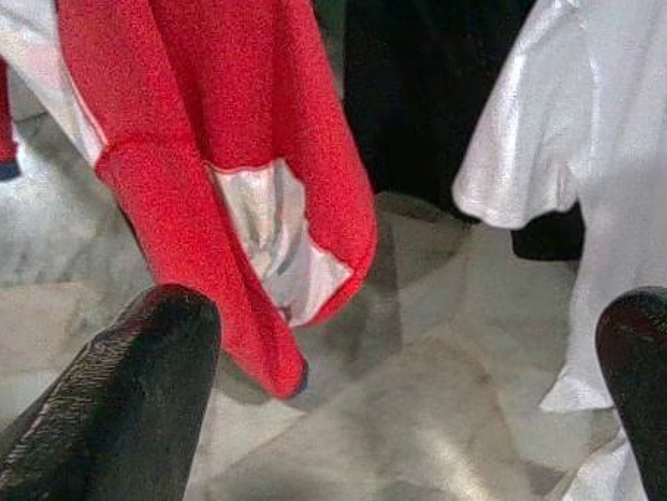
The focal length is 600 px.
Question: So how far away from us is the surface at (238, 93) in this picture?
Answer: 18.8 inches

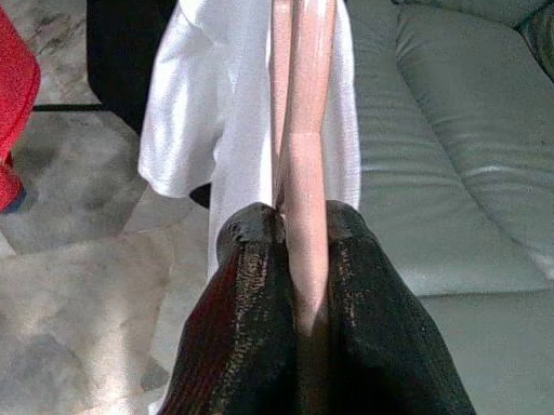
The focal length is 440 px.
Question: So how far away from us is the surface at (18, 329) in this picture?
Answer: 28.8 inches

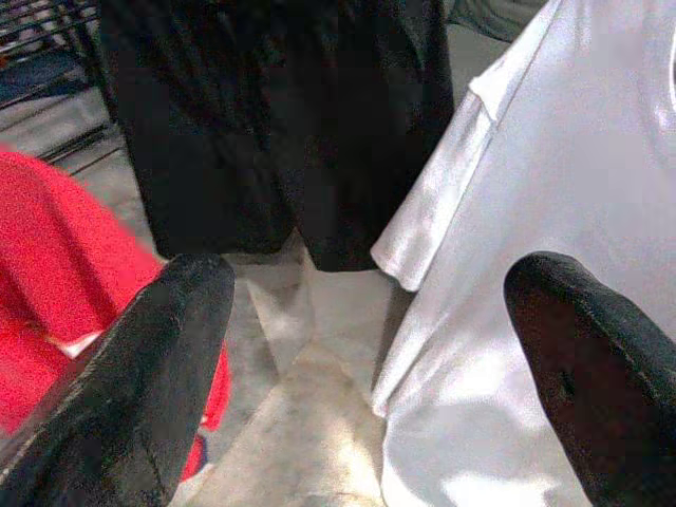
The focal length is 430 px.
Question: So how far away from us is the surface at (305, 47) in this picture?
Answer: 18.3 inches

